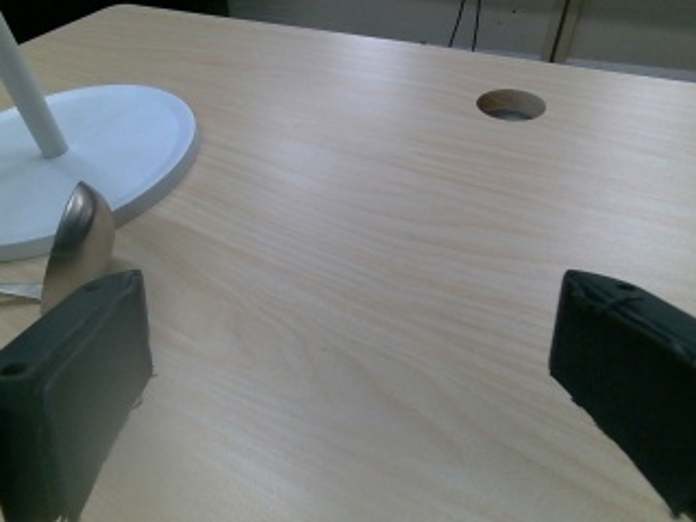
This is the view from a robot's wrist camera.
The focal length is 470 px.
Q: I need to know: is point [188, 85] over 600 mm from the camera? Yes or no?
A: No
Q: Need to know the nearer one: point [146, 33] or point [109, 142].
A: point [109, 142]
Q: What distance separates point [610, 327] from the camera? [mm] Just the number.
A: 84
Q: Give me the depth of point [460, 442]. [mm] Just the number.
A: 182
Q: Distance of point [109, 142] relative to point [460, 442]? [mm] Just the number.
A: 303
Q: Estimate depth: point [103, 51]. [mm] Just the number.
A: 480
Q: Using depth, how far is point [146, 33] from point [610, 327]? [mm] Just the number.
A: 573
